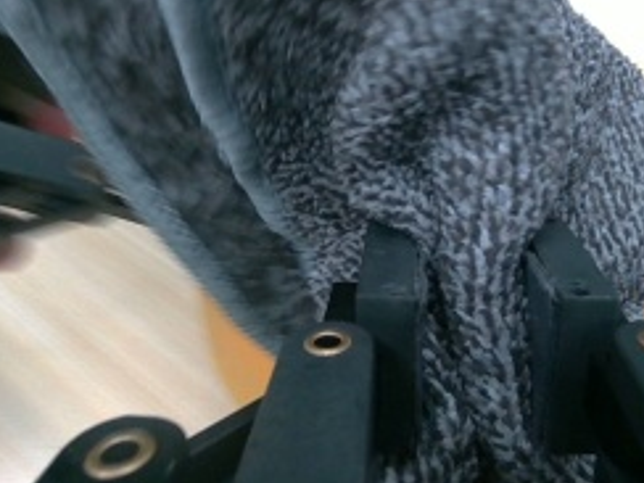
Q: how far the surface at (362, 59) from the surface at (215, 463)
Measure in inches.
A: 2.2 inches
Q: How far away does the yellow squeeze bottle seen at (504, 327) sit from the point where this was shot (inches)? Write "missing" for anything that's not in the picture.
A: missing
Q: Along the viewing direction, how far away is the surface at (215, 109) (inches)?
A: 3.6 inches
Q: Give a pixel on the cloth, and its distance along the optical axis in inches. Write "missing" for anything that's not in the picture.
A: (434, 96), 3.2 inches
